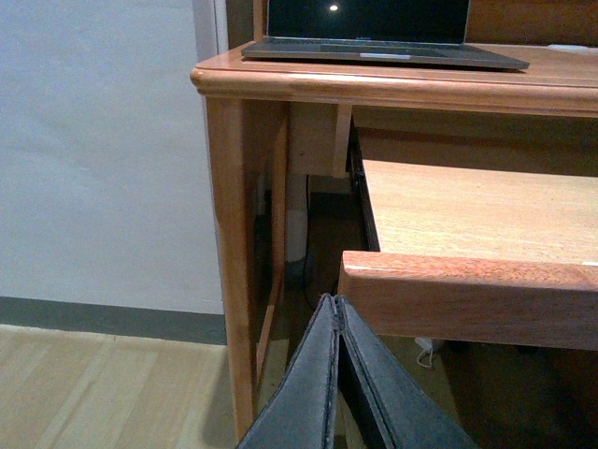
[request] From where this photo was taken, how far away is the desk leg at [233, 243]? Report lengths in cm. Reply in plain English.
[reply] Looking through the camera, the desk leg at [233, 243] is about 45.0cm away.
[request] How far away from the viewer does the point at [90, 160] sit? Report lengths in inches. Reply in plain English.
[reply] From where the picture was taken, the point at [90, 160] is about 28.2in away.
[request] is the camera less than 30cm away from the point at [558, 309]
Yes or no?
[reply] yes
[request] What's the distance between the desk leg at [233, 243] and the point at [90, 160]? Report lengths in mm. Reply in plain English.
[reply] The 3D distance between the desk leg at [233, 243] and the point at [90, 160] comes to 447mm.
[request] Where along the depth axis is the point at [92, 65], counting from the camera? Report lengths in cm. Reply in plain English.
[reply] From the lens, the point at [92, 65] is about 62.5cm away.
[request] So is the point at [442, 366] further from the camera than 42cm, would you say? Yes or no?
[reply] yes
